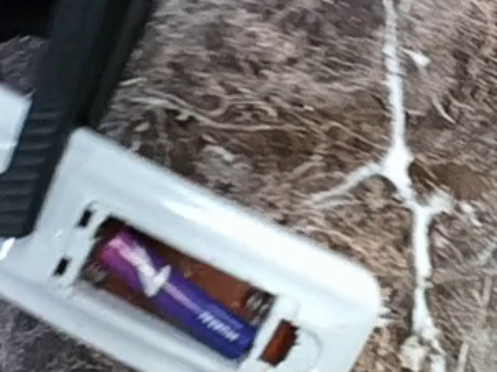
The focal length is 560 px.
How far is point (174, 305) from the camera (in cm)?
12.8
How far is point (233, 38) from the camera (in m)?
0.303
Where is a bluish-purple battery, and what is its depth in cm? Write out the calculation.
Position in the image: (123, 254)
Edges: (107, 242), (247, 350)
Size in pixels = √((247 − 107)² + (350 − 242)²) = 177 px
Real size ≈ 4.3 cm
Depth = focal length × real size / size in pixels = 560 × 4.3 / 177 = 13.6 cm
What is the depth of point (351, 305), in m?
0.124
